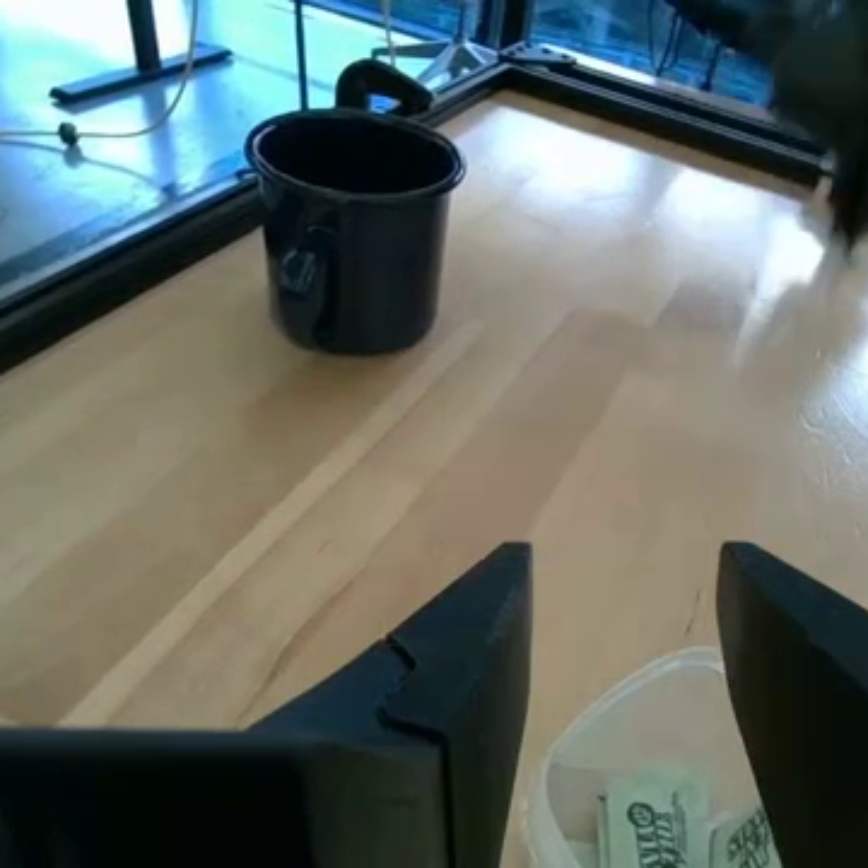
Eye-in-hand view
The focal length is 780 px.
From the fingertips, the distance to the black mug comes to 35.8 cm.
